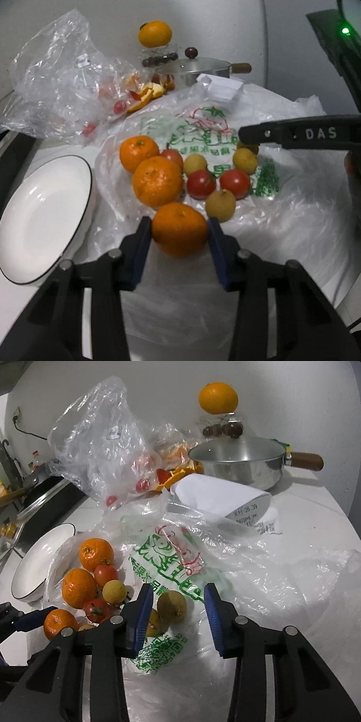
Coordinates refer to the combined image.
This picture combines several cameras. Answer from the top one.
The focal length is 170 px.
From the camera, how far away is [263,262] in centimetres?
6.8

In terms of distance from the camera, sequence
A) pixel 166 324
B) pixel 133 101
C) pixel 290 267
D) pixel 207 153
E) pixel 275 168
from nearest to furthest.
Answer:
1. pixel 290 267
2. pixel 166 324
3. pixel 275 168
4. pixel 207 153
5. pixel 133 101

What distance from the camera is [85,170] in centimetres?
16.8

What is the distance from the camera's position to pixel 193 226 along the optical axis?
0.101 m

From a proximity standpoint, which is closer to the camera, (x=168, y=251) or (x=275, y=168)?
(x=168, y=251)

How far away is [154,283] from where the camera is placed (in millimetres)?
109

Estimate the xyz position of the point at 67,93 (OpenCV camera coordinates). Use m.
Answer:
(-0.202, -0.155, 0.223)

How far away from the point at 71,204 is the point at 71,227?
3.3cm

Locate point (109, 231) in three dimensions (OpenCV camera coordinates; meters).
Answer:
(-0.063, 0.046, 0.138)

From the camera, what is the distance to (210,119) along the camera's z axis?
21.7 cm

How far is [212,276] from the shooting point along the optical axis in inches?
4.26

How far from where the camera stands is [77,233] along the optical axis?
0.368 feet

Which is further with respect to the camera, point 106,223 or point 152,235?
point 106,223

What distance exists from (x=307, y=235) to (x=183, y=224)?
111mm

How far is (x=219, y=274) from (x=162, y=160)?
98mm

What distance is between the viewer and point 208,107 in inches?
8.16

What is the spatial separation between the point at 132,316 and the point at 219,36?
0.796 meters
